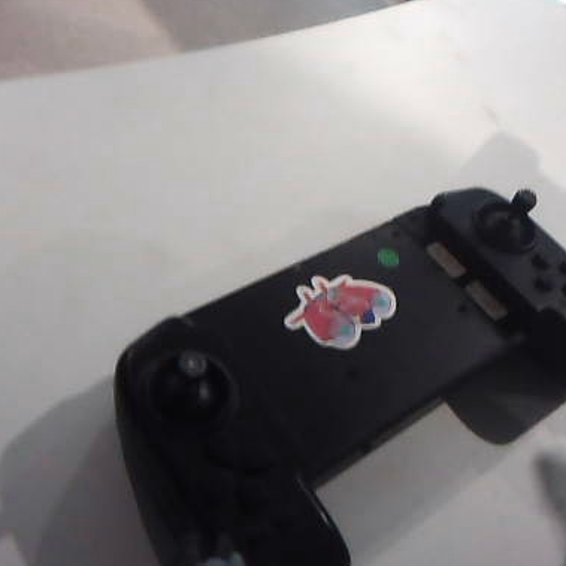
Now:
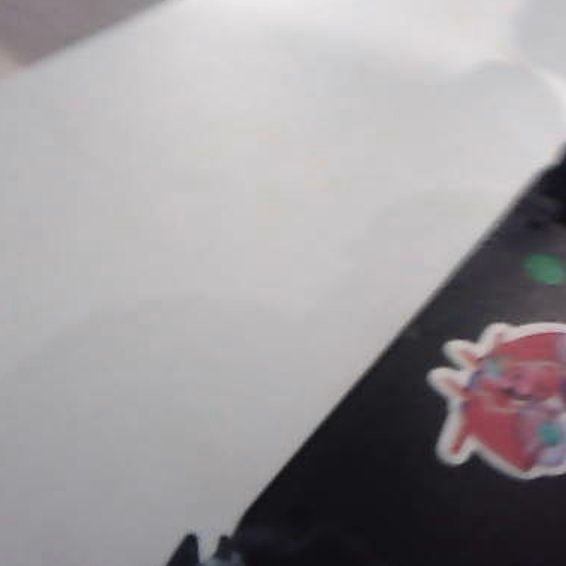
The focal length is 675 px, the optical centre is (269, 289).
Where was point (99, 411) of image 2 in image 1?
[203, 200]
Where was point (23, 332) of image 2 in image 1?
[179, 160]
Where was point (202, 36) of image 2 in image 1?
[316, 54]
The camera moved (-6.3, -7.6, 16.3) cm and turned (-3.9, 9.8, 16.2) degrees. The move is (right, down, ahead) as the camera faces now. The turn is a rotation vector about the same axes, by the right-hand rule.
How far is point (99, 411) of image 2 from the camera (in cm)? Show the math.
Same point in image 1: (203, 200)
Lens distortion: small
Corrected for the turn = (203, 200) rotated by (3.9, -9.8, -16.2) degrees = (53, 189)
Parallax in y = 189 - 411 = -222 px
Pixels from centre = 189 - 289 = -100 px
Depth = (focal length * move down - pixels from centre * move ahead) / parallax = (675 * (-7.6) - (-100) * 16.3) / (-222) = (-5130 - (-1630)) / (-222) = -3500 / (-222) = 15.8 cm
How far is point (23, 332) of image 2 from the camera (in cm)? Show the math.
Same point in image 1: (179, 160)
Lens distortion: small
Corrected for the turn = (179, 160) rotated by (3.9, -9.8, -16.2) degrees = (15, 155)
Parallax in y = 155 - 332 = -177 px
Pixels from centre = 155 - 289 = -134 px
Depth = (focal length * move down - pixels from centre * move ahead) / parallax = (675 * (-7.6) - (-134) * 16.3) / (-177) = (-5130 - (-2184.2)) / (-177) = -2945.8 / (-177) = 16.6 cm
